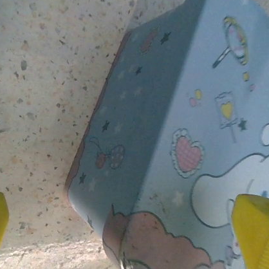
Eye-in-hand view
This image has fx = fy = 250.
**Say how the jaws should travel, in their own frame, to arrive at the tin at pixel (213, 121).**
38 millimeters right / 23 millimeters up / 24 millimeters forward

